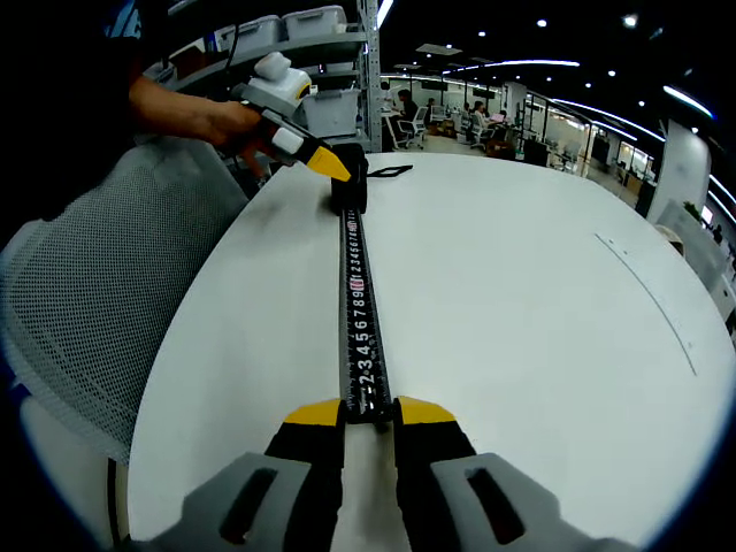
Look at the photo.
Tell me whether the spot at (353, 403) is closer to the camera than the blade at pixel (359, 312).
Yes

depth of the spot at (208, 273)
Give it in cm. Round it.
22cm

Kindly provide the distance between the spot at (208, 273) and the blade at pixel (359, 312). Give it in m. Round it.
0.18m

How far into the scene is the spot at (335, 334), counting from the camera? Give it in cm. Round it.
17cm

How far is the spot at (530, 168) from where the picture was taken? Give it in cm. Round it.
57cm

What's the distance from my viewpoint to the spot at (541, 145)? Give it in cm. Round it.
339cm

